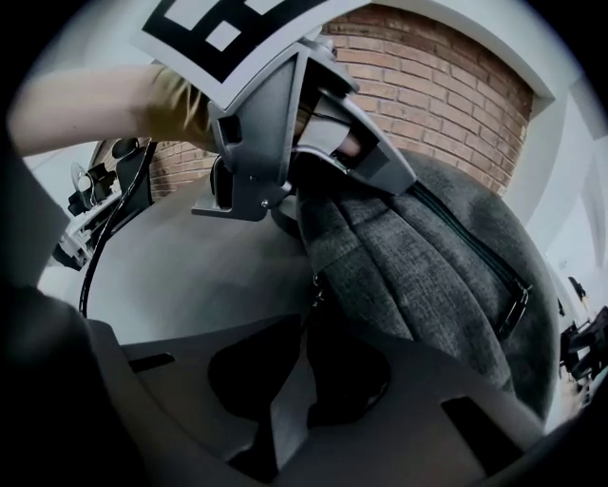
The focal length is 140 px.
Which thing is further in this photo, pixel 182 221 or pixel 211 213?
pixel 182 221

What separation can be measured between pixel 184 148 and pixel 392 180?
3.383 feet

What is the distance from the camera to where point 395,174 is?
0.10m

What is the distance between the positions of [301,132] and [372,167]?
57 mm

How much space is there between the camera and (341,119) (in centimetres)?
6.5

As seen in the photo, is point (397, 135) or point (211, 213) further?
point (397, 135)

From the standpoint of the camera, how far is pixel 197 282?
0.562 ft

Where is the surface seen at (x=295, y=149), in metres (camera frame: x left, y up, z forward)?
(0.006, 0.063, 0.084)

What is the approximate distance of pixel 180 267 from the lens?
18.5 centimetres

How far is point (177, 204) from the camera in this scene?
1.127 ft

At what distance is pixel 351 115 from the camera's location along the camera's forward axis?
61 millimetres

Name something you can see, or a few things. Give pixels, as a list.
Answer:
- zipper track (475, 250)

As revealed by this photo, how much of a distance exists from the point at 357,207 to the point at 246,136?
95mm

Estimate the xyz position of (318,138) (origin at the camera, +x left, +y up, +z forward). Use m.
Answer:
(-0.009, 0.067, 0.078)

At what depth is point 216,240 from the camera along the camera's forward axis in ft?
0.77

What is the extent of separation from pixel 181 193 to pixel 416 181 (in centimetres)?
64.5

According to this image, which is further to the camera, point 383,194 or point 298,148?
point 383,194

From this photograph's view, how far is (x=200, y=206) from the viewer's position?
0.363ft
